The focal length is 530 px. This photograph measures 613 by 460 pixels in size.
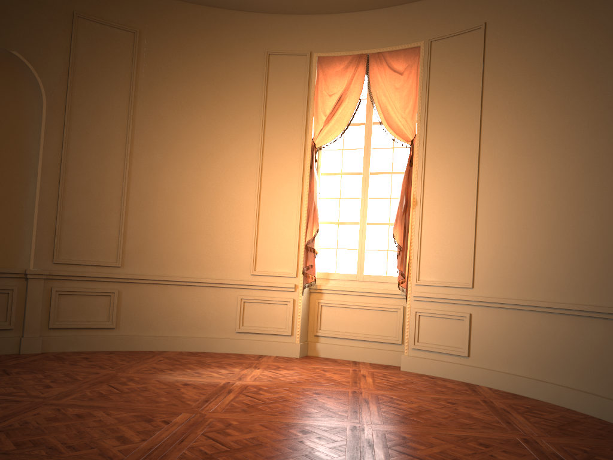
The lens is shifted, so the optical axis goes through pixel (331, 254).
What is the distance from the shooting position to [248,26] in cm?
667

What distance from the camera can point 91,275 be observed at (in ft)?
19.7

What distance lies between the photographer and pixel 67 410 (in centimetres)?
355

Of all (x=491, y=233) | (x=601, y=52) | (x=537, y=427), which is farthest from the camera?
(x=491, y=233)

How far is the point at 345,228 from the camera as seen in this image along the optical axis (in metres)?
6.61

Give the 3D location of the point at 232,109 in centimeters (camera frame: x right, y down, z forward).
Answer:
(-123, -180, 661)

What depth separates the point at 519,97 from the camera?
526cm

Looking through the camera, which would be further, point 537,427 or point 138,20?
point 138,20

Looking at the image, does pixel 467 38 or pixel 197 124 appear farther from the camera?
pixel 197 124

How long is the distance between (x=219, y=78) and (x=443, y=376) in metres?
4.44

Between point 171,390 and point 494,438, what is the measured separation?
2.52 m

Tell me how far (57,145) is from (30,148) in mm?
287

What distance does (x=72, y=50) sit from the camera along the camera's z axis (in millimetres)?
5901

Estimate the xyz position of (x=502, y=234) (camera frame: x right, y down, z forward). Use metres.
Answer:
(1.71, -0.20, 5.30)

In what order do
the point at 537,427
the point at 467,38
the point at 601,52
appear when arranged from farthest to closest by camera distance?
the point at 467,38, the point at 601,52, the point at 537,427

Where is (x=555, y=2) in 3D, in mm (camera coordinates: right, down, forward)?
(2113, -2371, 4989)

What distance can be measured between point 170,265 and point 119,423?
326 cm

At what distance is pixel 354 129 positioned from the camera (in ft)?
21.8

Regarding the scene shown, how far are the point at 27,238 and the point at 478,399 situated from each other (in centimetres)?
492

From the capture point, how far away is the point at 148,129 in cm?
634

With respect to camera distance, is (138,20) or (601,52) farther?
(138,20)

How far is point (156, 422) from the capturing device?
3.39 metres

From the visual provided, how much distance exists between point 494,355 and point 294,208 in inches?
114
